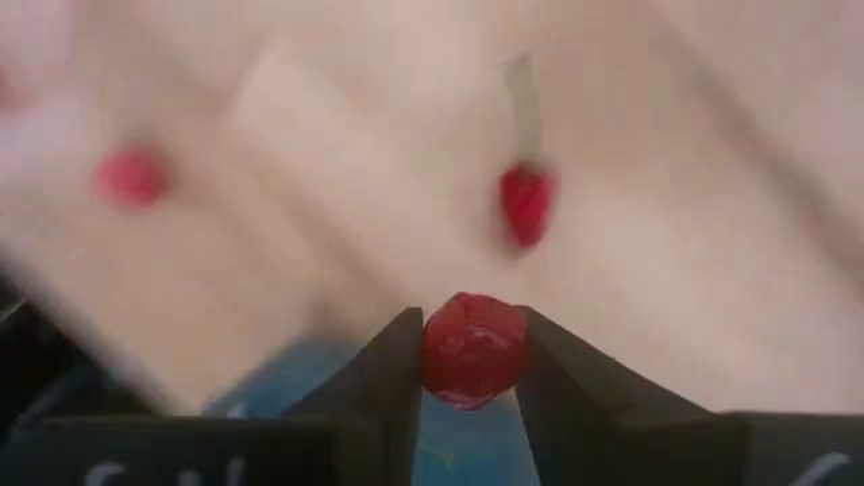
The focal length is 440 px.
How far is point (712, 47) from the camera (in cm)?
12.9
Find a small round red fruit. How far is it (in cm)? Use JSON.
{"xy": [471, 347], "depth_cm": 8.5}
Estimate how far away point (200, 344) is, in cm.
27.4
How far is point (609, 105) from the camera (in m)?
0.14
